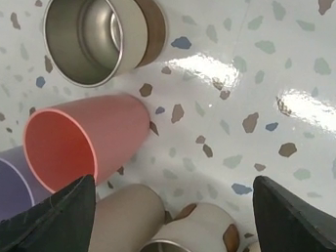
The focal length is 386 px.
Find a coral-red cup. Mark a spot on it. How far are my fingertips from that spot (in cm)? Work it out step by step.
Where the fingertips would meet: pixel (172, 185), depth ≈ 14.9 cm
Coral-red cup: pixel (75, 154), depth ≈ 35.9 cm
Forward = object depth - fingertip depth = 35.9 - 14.9 = 21.0 cm
Right of the fingertips ≈ -9.3 cm
Down from the fingertips ≈ -0.3 cm
Distance = sqrt(forward^2 + right^2 + down^2) = sqrt(21.0^2 + (-9.3)^2 + (-0.3)^2) = 23.0 cm
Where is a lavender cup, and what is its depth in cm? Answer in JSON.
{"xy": [3, 185], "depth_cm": 39.6}
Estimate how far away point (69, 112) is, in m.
0.296
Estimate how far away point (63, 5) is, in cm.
30.8
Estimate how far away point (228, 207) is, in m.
0.377
